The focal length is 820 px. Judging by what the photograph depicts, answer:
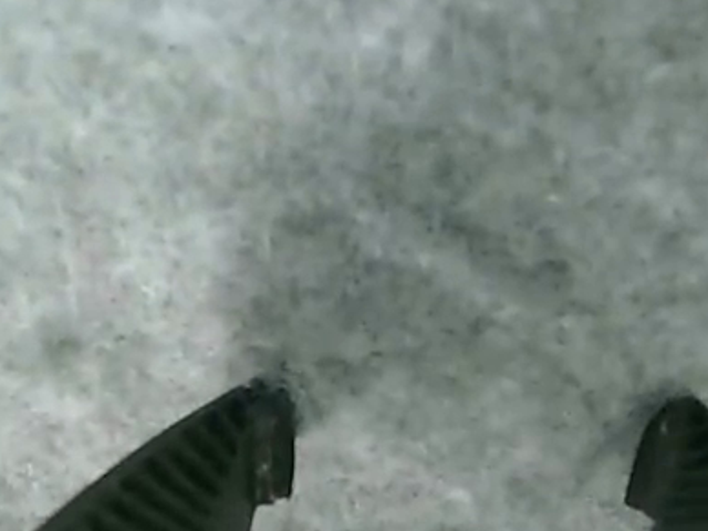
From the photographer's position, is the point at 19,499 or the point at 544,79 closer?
the point at 544,79

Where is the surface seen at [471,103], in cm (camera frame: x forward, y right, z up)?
(10.3, 1.5, 2.0)

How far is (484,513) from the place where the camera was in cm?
12.7

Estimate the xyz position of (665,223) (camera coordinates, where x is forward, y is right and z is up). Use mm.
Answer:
(109, 41, 6)

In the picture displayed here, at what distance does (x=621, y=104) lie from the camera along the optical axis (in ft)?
0.34

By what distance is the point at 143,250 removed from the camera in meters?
0.11

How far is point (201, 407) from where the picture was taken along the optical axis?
11.2 centimetres

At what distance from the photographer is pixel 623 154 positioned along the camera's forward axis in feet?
0.35

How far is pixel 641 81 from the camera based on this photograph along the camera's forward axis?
0.334 feet

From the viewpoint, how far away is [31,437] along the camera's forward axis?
0.12 m

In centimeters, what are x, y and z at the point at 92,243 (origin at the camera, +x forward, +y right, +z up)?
(11.1, -3.5, 0.3)

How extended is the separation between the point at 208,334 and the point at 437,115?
4.4 centimetres

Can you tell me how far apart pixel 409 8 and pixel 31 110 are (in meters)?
0.05

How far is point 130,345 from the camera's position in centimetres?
11.7

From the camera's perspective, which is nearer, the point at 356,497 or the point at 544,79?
the point at 544,79

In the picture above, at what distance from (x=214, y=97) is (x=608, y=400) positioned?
0.228 ft

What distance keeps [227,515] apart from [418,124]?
0.05 meters

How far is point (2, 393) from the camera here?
12.0cm

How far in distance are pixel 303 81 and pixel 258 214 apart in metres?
0.02
